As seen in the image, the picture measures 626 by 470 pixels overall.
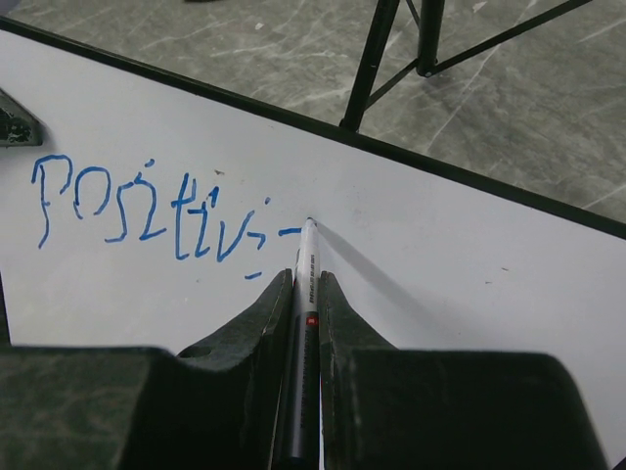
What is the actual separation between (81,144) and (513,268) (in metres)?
0.236

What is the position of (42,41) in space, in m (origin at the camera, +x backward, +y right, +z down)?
(-0.190, -0.140, -0.096)

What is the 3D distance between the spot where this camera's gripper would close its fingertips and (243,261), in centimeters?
7.6

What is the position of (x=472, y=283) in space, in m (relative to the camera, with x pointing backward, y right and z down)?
(-0.186, 0.075, 0.025)

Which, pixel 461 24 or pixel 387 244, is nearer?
pixel 387 244

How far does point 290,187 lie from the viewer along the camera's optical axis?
19.2 cm

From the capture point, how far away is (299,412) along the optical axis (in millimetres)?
88

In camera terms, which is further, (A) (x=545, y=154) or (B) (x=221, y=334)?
(A) (x=545, y=154)

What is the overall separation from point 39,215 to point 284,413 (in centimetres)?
22.9

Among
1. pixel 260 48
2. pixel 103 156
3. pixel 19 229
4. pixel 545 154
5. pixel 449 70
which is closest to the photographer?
pixel 103 156

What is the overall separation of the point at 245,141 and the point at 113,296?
0.469 feet

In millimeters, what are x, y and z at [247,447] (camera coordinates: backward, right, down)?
(-67, -13, 38)

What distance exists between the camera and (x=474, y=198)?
0.174 metres

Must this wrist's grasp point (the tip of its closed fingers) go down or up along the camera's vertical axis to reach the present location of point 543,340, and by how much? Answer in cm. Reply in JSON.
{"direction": "down", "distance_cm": 3.4}

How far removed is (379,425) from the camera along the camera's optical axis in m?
0.029

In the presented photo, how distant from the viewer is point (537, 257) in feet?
0.573

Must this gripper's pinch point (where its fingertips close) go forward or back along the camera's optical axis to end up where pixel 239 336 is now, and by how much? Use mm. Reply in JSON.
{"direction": "back", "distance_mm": 63}

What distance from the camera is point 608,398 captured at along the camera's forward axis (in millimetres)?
189

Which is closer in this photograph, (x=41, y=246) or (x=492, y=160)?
(x=41, y=246)

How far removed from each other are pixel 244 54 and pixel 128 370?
1.601ft

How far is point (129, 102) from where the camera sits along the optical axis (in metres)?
0.195

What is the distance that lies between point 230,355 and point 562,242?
0.160m

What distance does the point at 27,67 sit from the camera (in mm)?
198

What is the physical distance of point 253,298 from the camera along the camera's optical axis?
22.3cm

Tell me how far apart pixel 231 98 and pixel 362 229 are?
0.295 ft

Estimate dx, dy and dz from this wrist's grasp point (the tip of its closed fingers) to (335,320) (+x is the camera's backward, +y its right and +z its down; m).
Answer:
(0.052, 0.009, 0.004)

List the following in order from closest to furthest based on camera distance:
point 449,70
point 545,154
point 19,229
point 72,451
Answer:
point 72,451 → point 19,229 → point 545,154 → point 449,70
